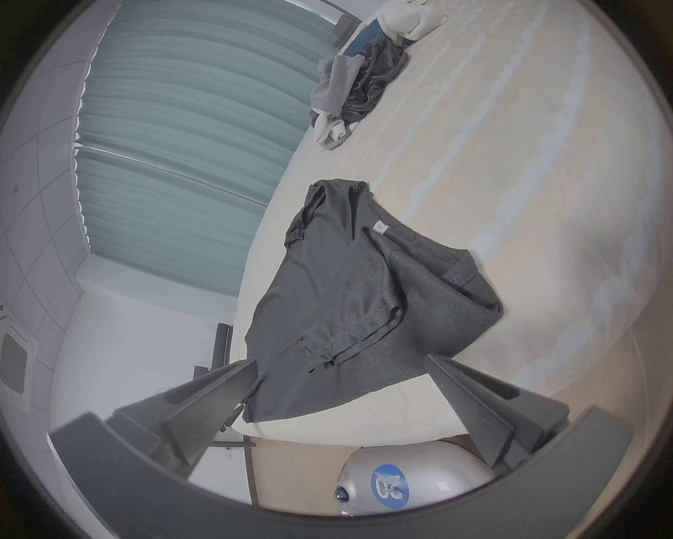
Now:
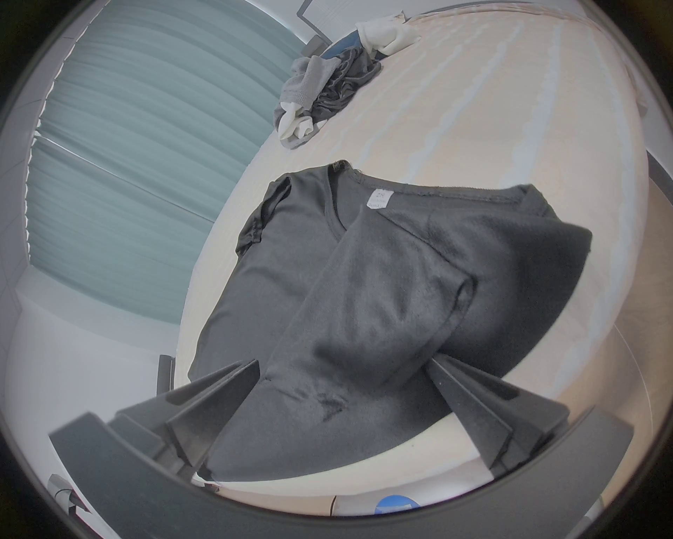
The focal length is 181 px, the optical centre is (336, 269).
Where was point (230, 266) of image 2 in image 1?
[280, 256]
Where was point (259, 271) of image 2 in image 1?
[301, 265]
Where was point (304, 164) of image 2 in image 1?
[338, 172]
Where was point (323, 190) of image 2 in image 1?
[347, 207]
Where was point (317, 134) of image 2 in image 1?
[350, 137]
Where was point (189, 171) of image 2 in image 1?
[239, 160]
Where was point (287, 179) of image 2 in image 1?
[322, 187]
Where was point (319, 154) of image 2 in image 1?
[350, 165]
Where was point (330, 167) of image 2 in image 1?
[351, 189]
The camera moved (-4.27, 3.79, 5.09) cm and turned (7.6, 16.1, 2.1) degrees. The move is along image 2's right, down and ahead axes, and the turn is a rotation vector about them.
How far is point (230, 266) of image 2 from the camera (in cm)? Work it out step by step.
Match in image 1: (280, 256)
Lens distortion: too large to triangulate
Depth by eye: about 39.0 cm
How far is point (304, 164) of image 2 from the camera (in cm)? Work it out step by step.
Match in image 1: (338, 172)
Lens distortion: too large to triangulate
Depth by eye: about 29.2 cm
